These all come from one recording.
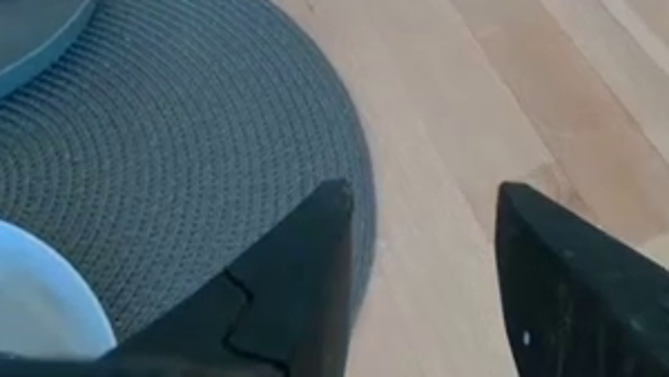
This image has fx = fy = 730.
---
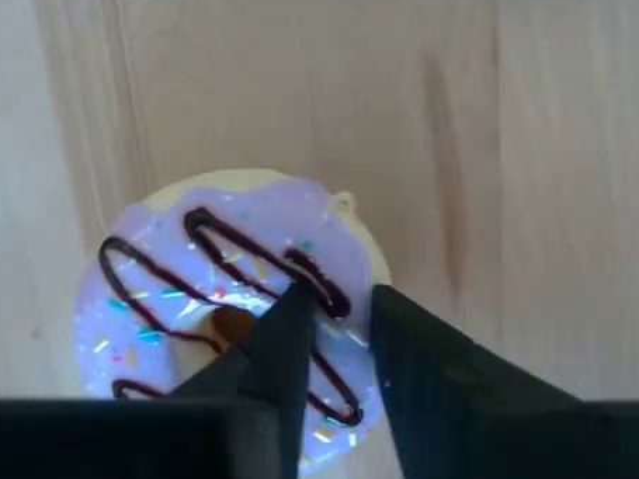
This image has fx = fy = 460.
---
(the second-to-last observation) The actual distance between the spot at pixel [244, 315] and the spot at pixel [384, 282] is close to 22.3cm.
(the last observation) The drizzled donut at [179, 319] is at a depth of 10.5cm.
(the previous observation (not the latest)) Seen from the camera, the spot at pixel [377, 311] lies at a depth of 28.2cm.
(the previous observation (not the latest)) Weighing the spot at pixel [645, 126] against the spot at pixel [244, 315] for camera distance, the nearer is the spot at pixel [244, 315].
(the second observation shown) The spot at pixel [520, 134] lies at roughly 11.8cm from the camera.
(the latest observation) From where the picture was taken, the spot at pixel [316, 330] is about 10.1cm away.
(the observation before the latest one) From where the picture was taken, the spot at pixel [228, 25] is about 37.4cm away.
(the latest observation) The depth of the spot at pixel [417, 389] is 7.3cm.
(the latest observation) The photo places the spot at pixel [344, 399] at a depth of 10.6cm.
